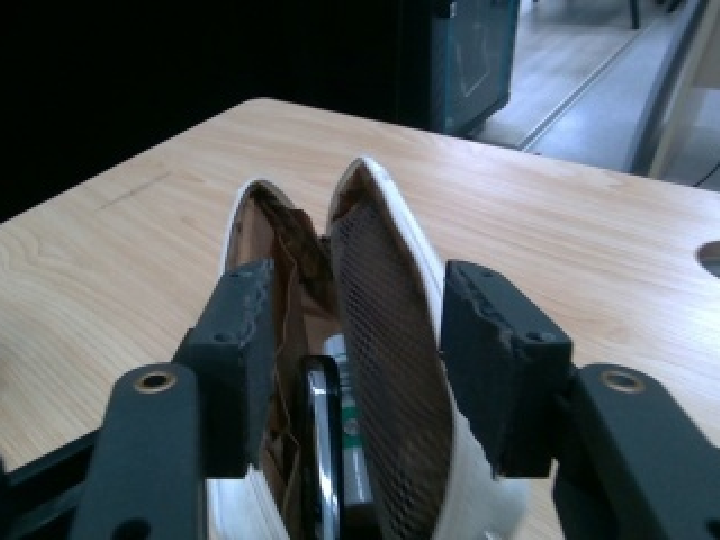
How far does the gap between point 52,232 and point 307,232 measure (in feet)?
0.92

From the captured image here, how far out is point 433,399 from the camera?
0.569 ft

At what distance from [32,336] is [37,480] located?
330 millimetres

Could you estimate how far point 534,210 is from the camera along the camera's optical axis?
0.40 meters

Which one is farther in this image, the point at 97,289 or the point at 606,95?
the point at 606,95

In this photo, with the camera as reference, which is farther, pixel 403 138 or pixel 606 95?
pixel 606 95

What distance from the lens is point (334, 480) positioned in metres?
0.19

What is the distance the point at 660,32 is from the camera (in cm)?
268.9

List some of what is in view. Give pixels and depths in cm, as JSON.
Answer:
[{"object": "case", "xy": [383, 293], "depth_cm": 22.7}]

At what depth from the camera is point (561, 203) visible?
15.97 inches

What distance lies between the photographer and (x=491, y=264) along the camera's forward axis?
354mm

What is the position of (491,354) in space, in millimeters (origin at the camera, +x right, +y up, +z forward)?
(21, -13, 80)

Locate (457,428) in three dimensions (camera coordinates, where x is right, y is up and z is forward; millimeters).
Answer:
(27, -45, 141)

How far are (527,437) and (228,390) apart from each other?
0.05 m

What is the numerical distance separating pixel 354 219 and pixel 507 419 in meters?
0.21

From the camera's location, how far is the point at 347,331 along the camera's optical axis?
0.24m

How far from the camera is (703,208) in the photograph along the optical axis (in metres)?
0.39

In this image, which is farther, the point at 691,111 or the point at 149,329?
the point at 691,111
